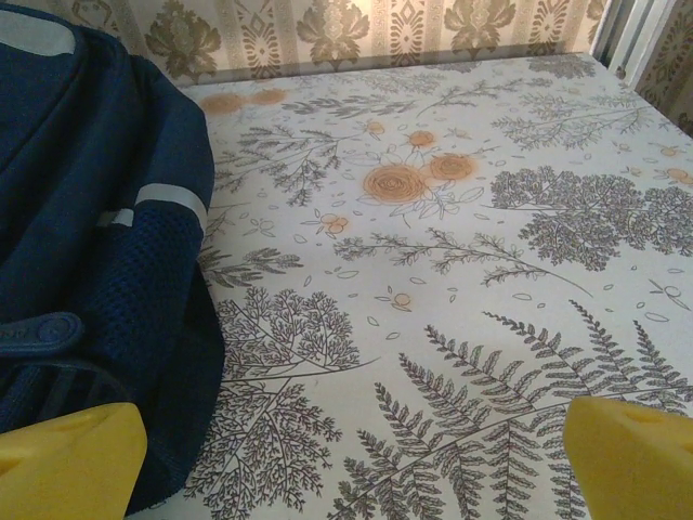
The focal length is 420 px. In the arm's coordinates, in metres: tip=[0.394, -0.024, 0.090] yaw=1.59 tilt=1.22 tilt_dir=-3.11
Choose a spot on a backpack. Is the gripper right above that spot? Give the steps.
Backpack: at (109, 319)
Spot straight below the gripper: (365, 512)
Error right in the picture: about -0.078 m
Error up in the picture: about 0.042 m
Picture right, in the arm's axes = (cos(yaw), sin(yaw)) = (cos(1.59), sin(1.59)) = (-0.019, 1.000)
Picture up, in the arm's axes = (-sin(yaw), cos(yaw)) = (-1.000, -0.019)
Move = error right * picture right + error up * picture up = -0.078 * (-0.019, 1.000) + 0.042 * (-1.000, -0.019) = (-0.041, -0.079) m
Goal = tip + move = (0.394, -0.024) + (-0.041, -0.079) = (0.353, -0.103) m
Length of the move = sqrt((-0.041)^2 + (-0.079)^2) = 0.089 m
Lined up (within 0.02 m)? 0.089 >= 0.02, so no
